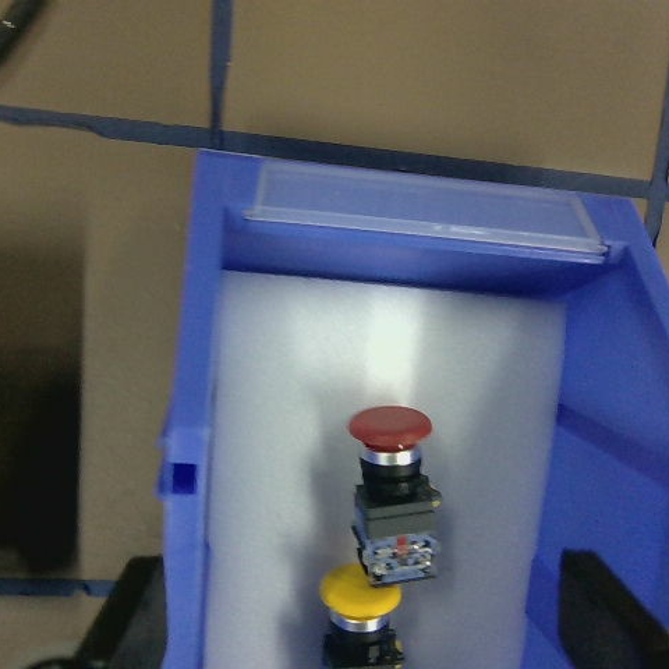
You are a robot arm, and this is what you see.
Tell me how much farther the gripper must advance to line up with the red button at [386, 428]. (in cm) 12.6 centimeters along the approach axis.
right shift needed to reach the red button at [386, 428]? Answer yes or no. Yes.
